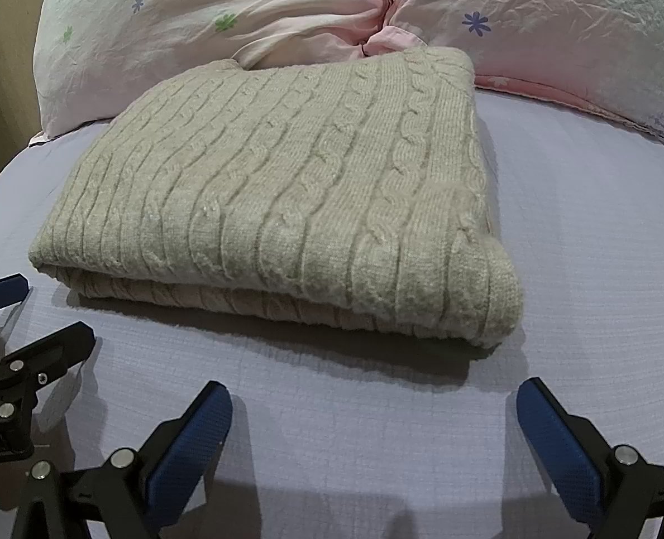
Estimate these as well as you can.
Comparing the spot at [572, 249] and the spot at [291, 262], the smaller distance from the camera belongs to the spot at [291, 262].
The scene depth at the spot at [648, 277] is 12.2 cm.
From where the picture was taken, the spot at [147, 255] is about 10.9 cm away.
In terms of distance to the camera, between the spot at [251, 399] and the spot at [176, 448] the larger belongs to the spot at [251, 399].
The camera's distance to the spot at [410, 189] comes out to 9.9 cm.
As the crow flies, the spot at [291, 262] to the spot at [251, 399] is 5.2 cm.
